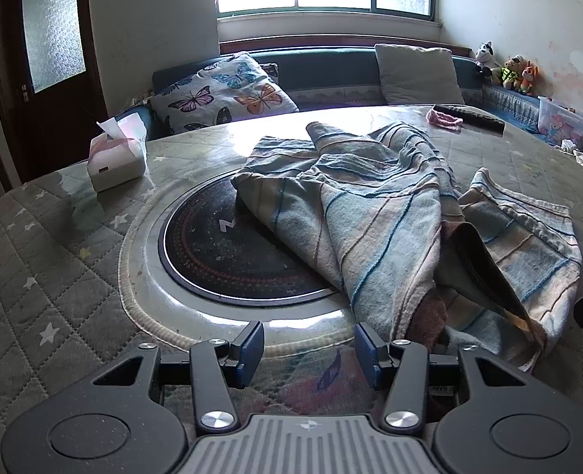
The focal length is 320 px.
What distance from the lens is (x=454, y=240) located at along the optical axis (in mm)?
215

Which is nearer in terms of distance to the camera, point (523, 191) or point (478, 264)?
point (478, 264)

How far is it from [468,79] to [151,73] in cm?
216.1

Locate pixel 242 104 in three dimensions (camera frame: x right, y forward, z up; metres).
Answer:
(-0.242, 1.420, 0.637)

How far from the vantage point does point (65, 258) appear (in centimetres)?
28.4

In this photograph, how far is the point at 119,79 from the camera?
61.64 inches

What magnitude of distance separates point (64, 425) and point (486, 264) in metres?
0.25

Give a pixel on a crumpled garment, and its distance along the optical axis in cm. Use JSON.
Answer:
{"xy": [372, 225], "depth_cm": 25.1}

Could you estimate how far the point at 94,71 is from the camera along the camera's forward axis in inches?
58.68

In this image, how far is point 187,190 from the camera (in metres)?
0.38

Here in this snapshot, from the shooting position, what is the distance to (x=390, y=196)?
0.28 m

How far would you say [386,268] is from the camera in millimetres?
207

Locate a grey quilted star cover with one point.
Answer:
(32,272)

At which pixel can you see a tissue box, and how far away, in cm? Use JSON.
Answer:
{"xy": [115, 161], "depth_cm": 38.9}

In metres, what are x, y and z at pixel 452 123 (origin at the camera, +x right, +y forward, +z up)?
(0.300, 0.518, 0.218)

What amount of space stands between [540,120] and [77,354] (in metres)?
2.26

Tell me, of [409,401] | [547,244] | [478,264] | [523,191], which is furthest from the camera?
[523,191]

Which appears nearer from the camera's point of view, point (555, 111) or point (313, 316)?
point (313, 316)

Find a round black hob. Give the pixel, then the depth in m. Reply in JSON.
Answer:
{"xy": [223, 251], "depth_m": 0.281}

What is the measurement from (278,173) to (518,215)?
0.912ft

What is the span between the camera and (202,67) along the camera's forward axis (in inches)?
61.38
